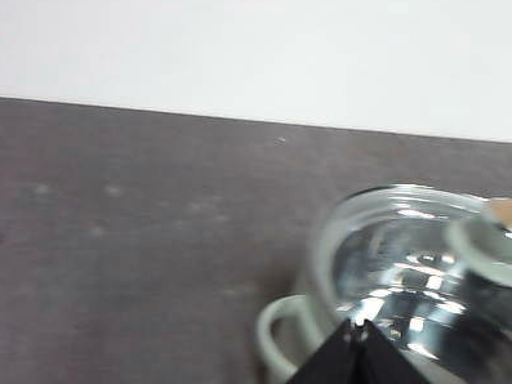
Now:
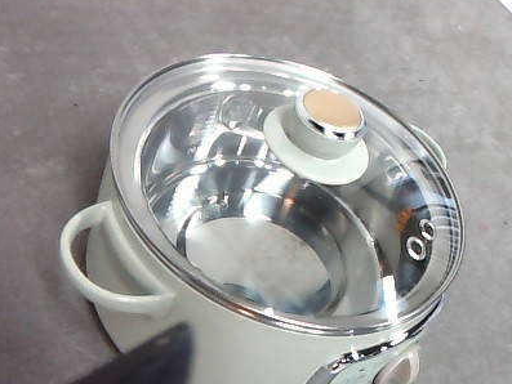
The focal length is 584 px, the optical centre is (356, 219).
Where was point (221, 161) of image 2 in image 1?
[400, 289]
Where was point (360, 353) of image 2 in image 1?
out of view
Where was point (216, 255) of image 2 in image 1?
hidden
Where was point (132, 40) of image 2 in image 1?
[318, 196]
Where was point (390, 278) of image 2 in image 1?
out of view
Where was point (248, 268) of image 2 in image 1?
out of view
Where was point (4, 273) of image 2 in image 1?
[195, 377]
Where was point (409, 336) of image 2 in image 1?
out of view
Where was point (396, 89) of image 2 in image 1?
out of view
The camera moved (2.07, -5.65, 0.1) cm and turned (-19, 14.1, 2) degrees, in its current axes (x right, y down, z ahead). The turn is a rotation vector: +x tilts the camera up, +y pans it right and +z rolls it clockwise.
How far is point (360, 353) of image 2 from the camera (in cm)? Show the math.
In image 1: out of view, so can't triangulate
Estimated depth ≈ 33.8 cm
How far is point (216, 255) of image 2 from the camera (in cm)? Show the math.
In image 1: hidden, so can't triangulate
Estimated depth ≈ 45.6 cm
